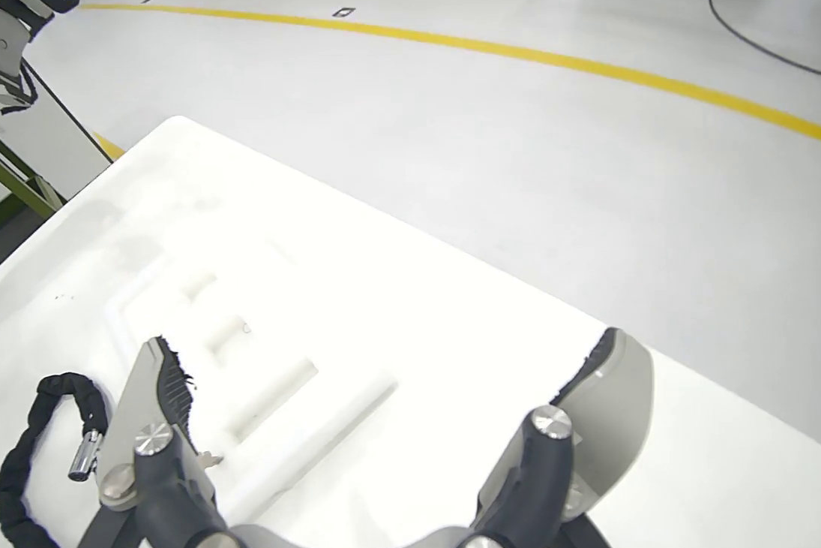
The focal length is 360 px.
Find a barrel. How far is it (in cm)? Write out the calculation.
Pixel: (83, 456)
Endpoints: (76, 480), (98, 431)
Size in pixels = sqrt((98 - 76)**2 + (480 - 431)**2) = 54 px
Physical size ~ 5.0 cm
Depth = focal length * physical size / size in pixels = 360 * 5.0 / 54 = 33.3 cm
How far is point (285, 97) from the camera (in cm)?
177.8
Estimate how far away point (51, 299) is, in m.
0.508
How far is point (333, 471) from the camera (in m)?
0.315
